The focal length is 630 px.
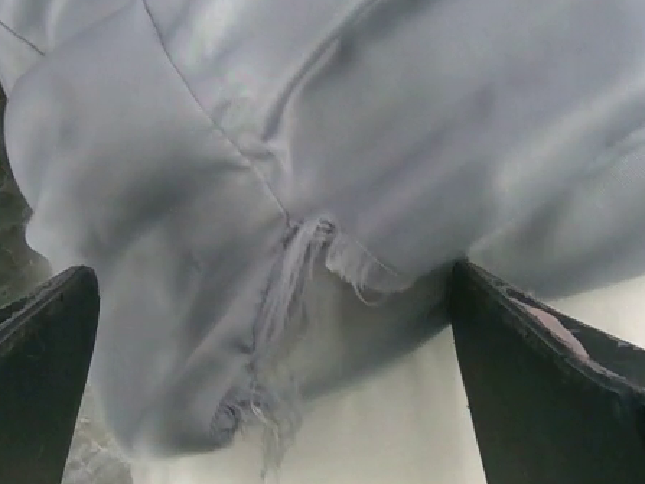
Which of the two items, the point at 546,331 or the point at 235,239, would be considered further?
the point at 235,239

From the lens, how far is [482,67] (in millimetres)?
141

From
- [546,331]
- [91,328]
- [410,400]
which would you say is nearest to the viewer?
[546,331]

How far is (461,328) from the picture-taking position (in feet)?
0.464

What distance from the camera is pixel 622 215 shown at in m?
0.146

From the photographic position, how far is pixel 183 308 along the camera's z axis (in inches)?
6.13

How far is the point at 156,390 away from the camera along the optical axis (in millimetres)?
158

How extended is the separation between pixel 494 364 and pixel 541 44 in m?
0.072

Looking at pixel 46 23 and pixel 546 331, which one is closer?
pixel 546 331

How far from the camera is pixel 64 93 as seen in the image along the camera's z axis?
151mm

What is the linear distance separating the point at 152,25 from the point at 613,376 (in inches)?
4.84

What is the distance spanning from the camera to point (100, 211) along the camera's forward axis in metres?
0.153

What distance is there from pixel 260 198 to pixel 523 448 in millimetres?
78

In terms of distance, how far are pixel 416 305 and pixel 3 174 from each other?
24.6 cm

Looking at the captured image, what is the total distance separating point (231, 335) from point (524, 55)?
0.310ft

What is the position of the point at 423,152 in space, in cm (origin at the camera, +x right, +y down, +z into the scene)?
(2.3, -2.1, 14.4)

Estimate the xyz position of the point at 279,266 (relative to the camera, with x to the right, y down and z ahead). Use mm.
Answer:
(-11, 6, 150)

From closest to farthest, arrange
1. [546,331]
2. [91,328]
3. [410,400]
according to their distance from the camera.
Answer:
[546,331]
[91,328]
[410,400]

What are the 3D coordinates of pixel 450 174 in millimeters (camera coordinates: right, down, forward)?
(29, -16, 143)

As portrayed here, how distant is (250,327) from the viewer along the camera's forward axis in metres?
0.153

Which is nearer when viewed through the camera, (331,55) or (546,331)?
(546,331)

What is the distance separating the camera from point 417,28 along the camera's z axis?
5.64 inches
